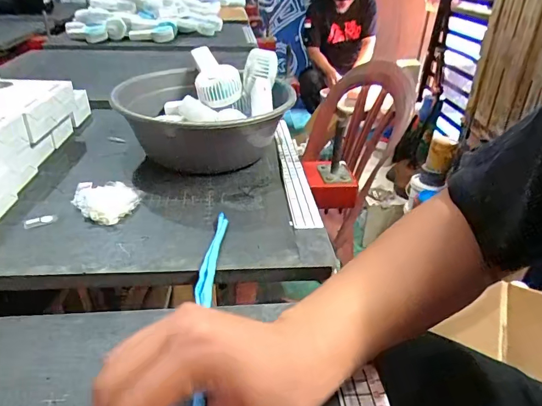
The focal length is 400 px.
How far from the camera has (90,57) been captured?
1.106 meters

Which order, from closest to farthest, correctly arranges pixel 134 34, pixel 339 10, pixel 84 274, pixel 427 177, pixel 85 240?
pixel 84 274 → pixel 85 240 → pixel 134 34 → pixel 427 177 → pixel 339 10

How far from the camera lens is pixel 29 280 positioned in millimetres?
358

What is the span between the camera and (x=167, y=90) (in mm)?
620

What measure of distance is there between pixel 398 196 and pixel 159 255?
1.375 m

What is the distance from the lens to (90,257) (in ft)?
1.240

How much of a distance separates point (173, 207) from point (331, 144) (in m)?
1.111

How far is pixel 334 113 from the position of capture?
4.642 ft

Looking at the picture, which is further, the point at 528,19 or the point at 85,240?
the point at 528,19

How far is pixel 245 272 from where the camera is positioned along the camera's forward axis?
38.0cm

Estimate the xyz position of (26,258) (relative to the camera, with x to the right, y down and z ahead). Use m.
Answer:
(-0.234, 0.053, 0.374)

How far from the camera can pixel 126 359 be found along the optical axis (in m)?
0.198

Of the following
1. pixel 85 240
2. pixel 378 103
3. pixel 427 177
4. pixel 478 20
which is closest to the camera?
pixel 85 240

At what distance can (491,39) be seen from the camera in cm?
122.7

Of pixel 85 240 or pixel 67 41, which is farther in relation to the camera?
pixel 67 41

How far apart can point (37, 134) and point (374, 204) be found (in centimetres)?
132.4

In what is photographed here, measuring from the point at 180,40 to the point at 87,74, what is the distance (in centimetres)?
29.5

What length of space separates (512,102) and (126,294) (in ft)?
3.950

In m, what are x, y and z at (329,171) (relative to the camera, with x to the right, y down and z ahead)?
(0.085, -0.046, 0.593)

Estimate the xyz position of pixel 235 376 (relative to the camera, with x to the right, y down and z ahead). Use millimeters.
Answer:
(-17, 83, 192)

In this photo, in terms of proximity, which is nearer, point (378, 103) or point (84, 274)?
point (84, 274)

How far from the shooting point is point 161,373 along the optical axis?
183 millimetres

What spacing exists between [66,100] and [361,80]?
812 millimetres
